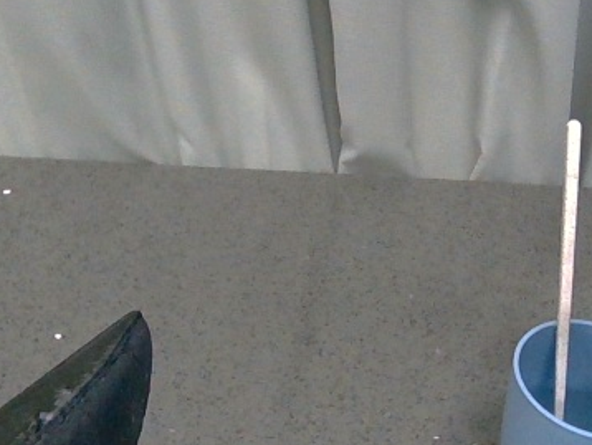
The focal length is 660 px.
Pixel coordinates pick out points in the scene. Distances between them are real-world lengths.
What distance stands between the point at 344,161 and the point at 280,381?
0.28 meters

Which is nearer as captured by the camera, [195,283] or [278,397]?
[278,397]

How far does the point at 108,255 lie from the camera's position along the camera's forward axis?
0.58 meters

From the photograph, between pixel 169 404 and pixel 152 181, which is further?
pixel 152 181

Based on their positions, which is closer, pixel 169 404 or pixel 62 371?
pixel 62 371

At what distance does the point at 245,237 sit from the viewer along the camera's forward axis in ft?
1.97

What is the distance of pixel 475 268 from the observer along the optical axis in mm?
560

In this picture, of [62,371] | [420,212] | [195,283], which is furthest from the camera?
[420,212]

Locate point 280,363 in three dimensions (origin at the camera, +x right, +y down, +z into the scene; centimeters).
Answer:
(-1.0, 9.9, 47.0)

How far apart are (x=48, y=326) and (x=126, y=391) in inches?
17.43

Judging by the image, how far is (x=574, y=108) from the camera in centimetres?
63.3

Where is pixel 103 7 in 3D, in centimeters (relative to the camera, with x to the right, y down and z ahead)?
(-17.0, -19.1, 60.3)

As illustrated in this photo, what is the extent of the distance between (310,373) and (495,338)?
0.469ft

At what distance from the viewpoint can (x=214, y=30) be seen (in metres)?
0.60

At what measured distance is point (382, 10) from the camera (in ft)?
1.86

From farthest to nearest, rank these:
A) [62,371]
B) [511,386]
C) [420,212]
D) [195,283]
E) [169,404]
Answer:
[420,212] > [195,283] > [169,404] > [511,386] > [62,371]

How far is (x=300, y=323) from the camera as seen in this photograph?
0.50m

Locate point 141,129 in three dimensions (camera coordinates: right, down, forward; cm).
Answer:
(-15.3, -9.3, 67.7)

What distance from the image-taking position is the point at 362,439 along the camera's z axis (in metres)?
0.41

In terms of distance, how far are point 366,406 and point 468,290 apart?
0.502 feet

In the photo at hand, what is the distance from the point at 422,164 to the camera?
0.67 metres

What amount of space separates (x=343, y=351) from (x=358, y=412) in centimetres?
5.6

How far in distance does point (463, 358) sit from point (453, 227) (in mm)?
175
